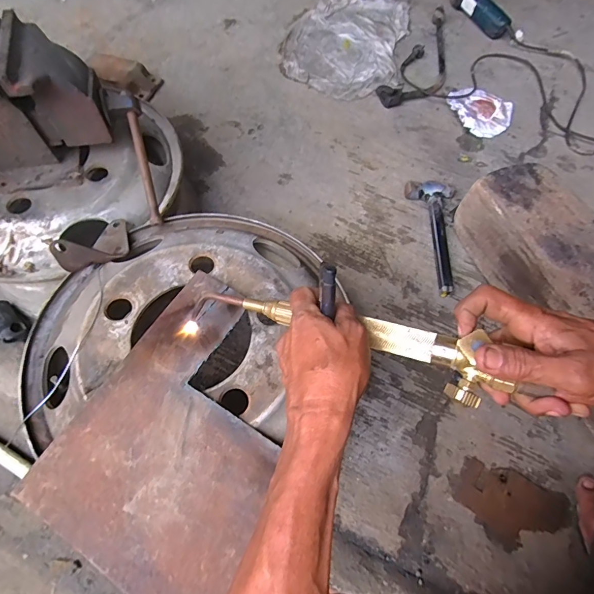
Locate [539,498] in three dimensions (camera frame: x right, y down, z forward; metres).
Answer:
(0.386, 0.320, 0.596)

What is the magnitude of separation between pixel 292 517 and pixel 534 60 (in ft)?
4.773

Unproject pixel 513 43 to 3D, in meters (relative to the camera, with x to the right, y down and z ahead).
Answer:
(0.673, -0.786, 1.182)

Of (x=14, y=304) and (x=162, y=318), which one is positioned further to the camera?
(x=14, y=304)

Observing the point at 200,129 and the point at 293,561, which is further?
the point at 200,129

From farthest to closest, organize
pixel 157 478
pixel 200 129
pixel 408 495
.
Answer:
pixel 200 129, pixel 408 495, pixel 157 478

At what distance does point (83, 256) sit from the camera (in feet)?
1.720

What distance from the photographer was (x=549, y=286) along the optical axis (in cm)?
62.8

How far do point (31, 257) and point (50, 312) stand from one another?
112 millimetres

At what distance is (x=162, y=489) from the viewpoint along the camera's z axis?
15.59 inches

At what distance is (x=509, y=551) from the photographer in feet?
1.844

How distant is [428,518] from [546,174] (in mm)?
648

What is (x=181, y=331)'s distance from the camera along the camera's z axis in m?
0.468

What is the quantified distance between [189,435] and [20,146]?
0.508 metres

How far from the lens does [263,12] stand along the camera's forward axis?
1.256m

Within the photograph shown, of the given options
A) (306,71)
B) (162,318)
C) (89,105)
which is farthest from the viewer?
(306,71)

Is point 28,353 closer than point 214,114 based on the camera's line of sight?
Yes

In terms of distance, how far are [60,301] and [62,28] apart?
3.574ft

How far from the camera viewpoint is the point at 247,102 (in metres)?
1.024

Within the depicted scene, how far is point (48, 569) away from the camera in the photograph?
1.774 ft

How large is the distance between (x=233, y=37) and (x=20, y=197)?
0.908 metres

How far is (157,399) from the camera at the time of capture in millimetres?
436

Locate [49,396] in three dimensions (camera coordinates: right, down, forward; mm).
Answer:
(-310, 124, 472)
